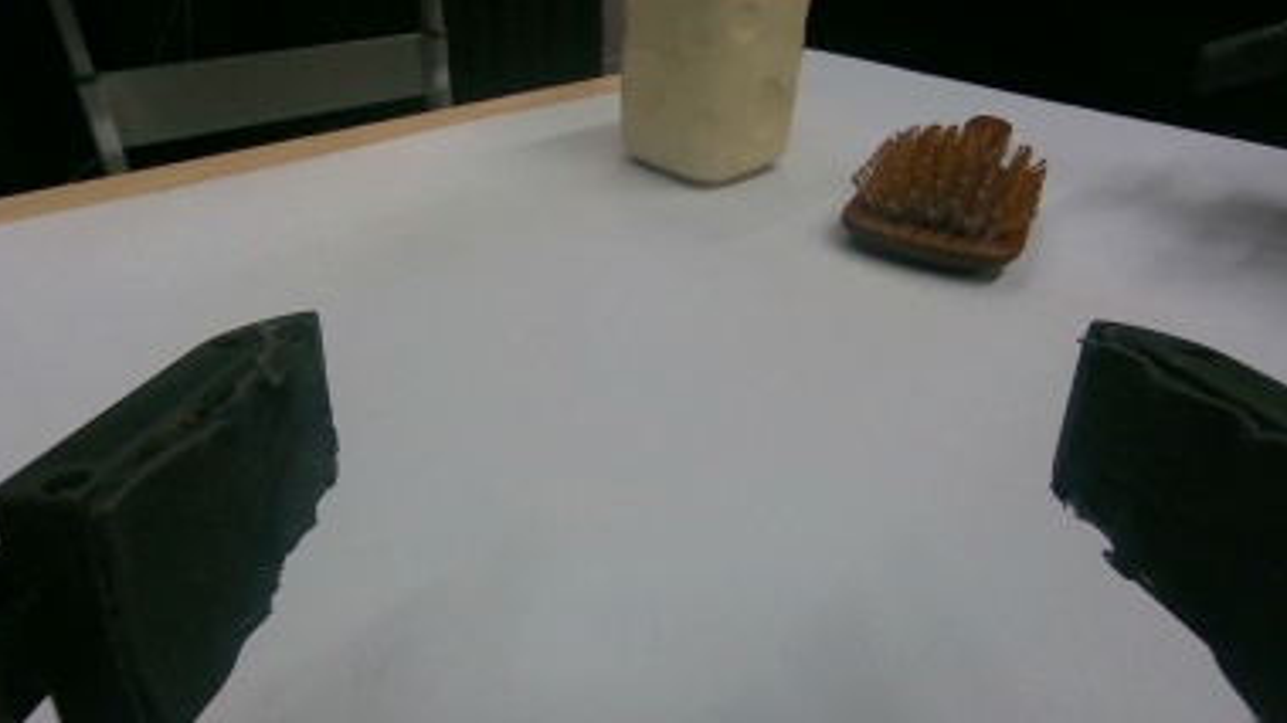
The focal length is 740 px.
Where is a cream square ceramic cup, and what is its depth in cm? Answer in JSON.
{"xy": [718, 8], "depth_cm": 36.1}
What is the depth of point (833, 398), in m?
0.252
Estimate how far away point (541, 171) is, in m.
0.427
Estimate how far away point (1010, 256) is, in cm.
32.0
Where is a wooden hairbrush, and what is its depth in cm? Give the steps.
Location: (945, 195)
Endpoints: (864, 164), (1034, 212)
Apparent size = √((1034 − 864)² + (212 − 164)²) = 177 px
Physical size ≈ 8.3 cm
Depth = focal length × physical size ÷ apparent size = 740 × 8.3 ÷ 177 = 34.7 cm
